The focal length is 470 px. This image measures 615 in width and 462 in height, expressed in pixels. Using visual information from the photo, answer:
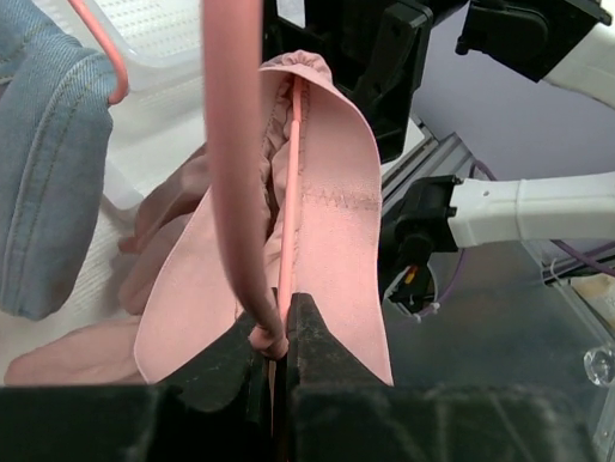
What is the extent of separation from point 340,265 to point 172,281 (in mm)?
75

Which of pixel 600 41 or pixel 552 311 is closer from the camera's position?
pixel 600 41

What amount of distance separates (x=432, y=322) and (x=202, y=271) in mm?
511

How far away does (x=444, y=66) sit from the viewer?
77.0 centimetres

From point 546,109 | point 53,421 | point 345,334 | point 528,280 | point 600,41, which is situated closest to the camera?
point 53,421

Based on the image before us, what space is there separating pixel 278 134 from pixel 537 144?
0.641m

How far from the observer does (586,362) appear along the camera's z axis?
799 millimetres

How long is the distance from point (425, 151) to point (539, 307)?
32.6 cm

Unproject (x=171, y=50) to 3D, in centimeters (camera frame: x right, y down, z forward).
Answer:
(-16.8, -22.2, 58.2)

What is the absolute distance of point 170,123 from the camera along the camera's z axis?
55.6 centimetres

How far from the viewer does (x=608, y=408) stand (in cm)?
78.2

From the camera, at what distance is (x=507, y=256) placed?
0.793 meters

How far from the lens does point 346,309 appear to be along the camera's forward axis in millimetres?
211

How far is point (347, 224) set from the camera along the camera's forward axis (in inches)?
8.75

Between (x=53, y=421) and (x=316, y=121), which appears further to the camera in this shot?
(x=316, y=121)

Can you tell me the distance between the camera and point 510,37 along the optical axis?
0.319 meters

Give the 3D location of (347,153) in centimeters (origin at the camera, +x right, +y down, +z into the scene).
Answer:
(1.9, -3.7, 22.5)

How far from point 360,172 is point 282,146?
0.135 feet

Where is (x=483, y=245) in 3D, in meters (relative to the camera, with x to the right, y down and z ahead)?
(0.289, 0.025, 0.769)

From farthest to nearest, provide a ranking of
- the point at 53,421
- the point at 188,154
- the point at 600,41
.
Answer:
1. the point at 188,154
2. the point at 600,41
3. the point at 53,421

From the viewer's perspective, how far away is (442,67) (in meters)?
0.774

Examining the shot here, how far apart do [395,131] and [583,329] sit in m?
0.720

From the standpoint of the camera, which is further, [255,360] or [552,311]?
[552,311]
